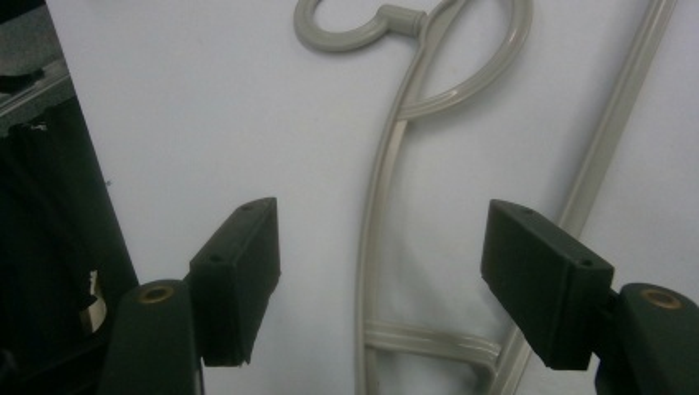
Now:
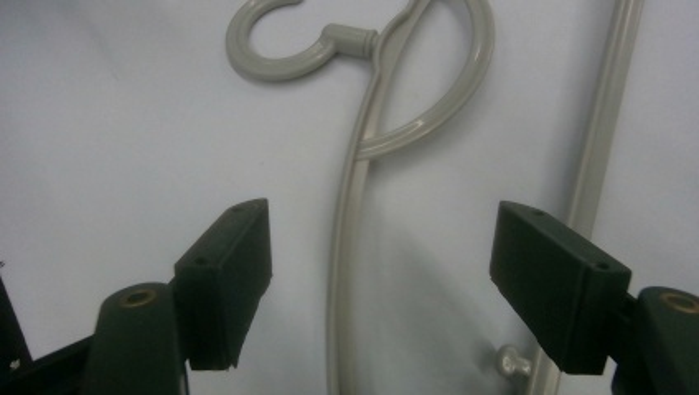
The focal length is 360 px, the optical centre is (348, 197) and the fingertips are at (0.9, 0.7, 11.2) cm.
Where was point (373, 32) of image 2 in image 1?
[422, 13]
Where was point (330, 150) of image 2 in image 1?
[374, 112]
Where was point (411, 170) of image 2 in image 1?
[442, 132]
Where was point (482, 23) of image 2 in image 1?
[521, 10]
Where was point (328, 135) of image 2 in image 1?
[374, 99]
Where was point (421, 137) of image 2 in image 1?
[454, 104]
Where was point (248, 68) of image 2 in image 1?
[310, 39]
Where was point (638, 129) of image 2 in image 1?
[655, 113]
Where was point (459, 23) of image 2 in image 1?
[501, 8]
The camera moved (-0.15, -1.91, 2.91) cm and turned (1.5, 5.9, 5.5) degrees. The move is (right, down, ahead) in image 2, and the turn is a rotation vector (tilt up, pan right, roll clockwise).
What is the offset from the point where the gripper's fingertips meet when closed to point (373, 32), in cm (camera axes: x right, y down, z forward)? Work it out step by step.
Same point in image 1: (422, 13)
Lens distortion: small
Without the rotation = (422, 13) rotated by (-1.5, -5.9, -5.5) degrees = (366, 23)
Parallax in y = 23 - 32 = -9 px, too small to triangulate
Depth: about 17.4 cm
Right of the camera = (x - centre x) * depth / focal length = (373 - 348) * 17.4 / 360 = 1.2 cm
Down from the camera = (y - centre y) * depth / focal length = (32 - 197) * 17.4 / 360 = -8.0 cm
From the fingertips = (right, down, depth) - fingertips = (1.2, -8.0, 17.4) - (0.9, 0.7, 11.2) = (0.3, -8.7, 6.2) cm
Would the fingertips close on that exact spot? no
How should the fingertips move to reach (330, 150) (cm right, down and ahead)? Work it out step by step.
Same point in image 1: (374, 112)
Lens distortion: small
Without the rotation = (374, 112) rotated by (-1.5, -5.9, -5.5) degrees = (329, 122)
Parallax in y = 122 - 150 = -28 px
Pixels from centre = 122 - 197 = -75 px
Depth = (focal length * move down - pixels from centre * move ahead) / parallax = (360 * (-1.91) - (-75) * 2.91) / (-28) = (-687.6 - (-218.25)) / (-28) = -469.35 / (-28) = 16.8 cm
Right of the camera = (x - centre x) * depth / focal length = (330 - 348) * 16.8 / 360 = -0.8 cm
Down from the camera = (y - centre y) * depth / focal length = (150 - 197) * 16.8 / 360 = -2.2 cm
From the fingertips = (right, down, depth) - fingertips = (-0.8, -2.2, 16.8) - (0.9, 0.7, 11.2) = (-1.7, -2.9, 5.6) cm
Would the fingertips close on that exact spot? no
